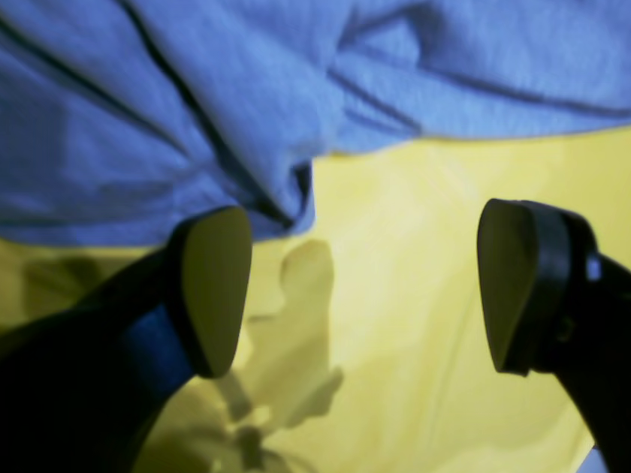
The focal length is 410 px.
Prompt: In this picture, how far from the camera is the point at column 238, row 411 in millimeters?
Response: 222

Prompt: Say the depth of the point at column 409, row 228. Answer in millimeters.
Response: 251

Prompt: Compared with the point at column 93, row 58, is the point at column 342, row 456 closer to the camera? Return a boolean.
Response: false

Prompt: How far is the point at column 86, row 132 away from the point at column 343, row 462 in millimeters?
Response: 218

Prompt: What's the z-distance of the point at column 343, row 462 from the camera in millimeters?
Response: 240

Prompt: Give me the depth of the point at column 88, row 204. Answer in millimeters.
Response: 192

